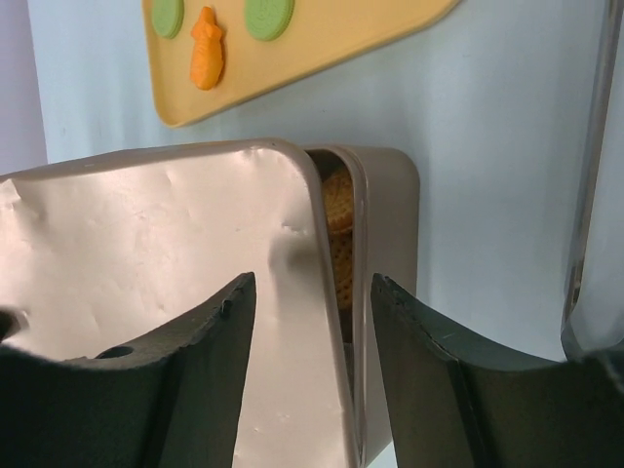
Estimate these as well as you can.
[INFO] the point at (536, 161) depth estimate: 17.1 centimetres
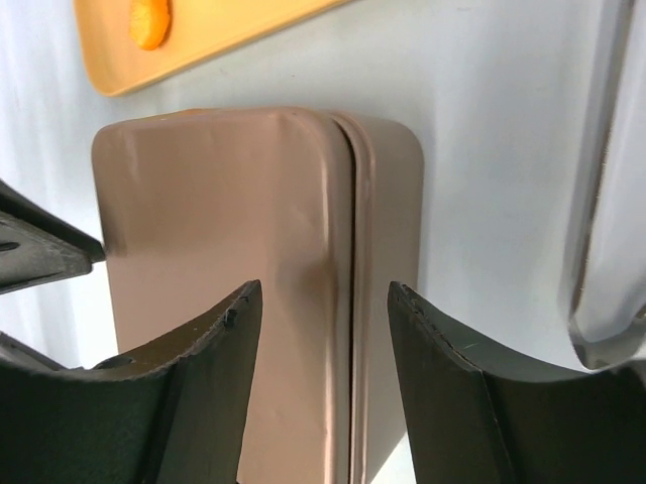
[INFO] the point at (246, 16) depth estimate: 22.5 centimetres
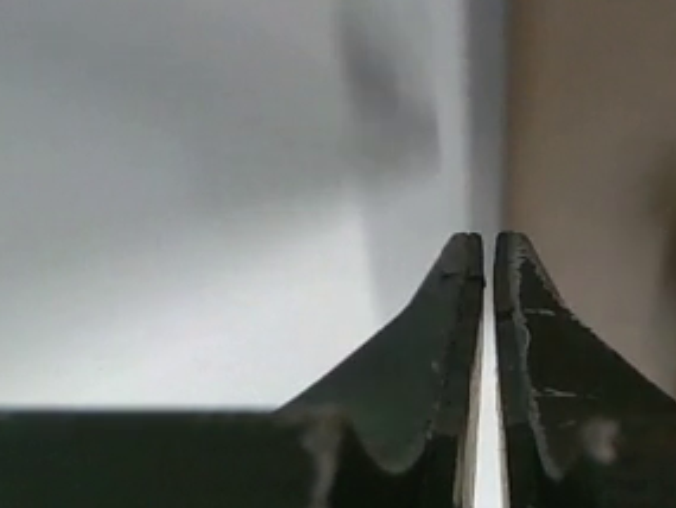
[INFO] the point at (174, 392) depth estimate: 17.0 centimetres
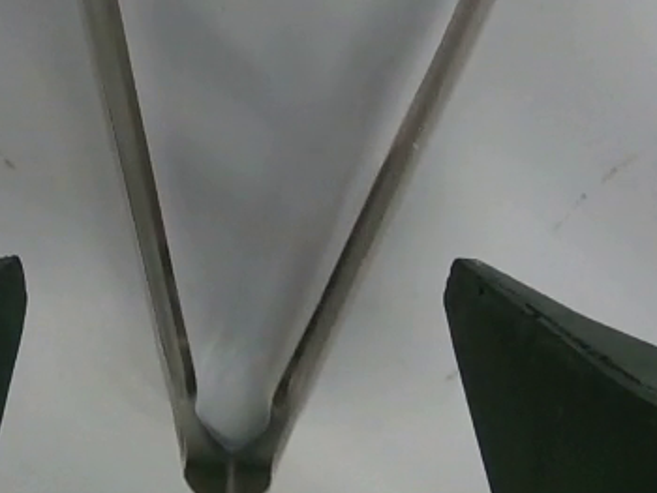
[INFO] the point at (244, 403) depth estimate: 19.7 centimetres
